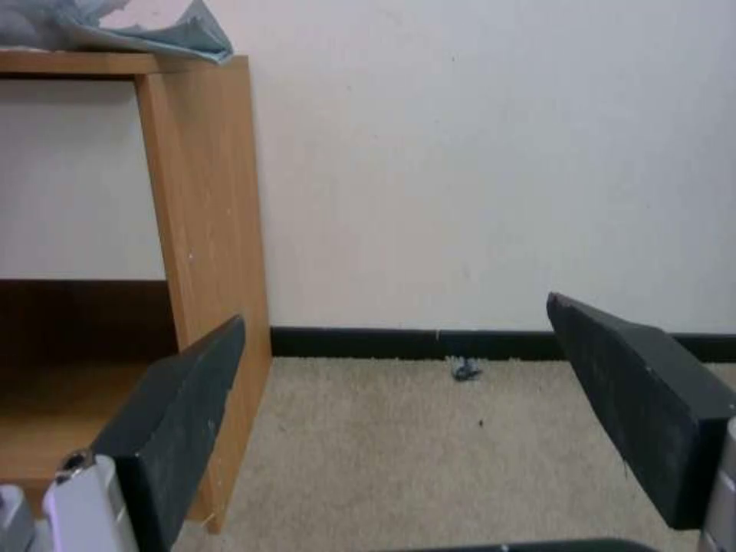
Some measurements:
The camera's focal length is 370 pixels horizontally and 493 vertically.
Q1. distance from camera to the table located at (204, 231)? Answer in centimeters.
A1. Estimated at 46.7 cm.

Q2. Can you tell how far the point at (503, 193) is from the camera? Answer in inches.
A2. Somewhere near 29.0 in.

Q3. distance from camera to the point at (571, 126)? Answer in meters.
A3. Approximately 0.699 m.

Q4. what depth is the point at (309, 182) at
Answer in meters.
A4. Depth: 0.712 m.

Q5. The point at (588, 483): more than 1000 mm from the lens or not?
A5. no

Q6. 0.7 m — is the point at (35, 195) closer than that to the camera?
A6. yes

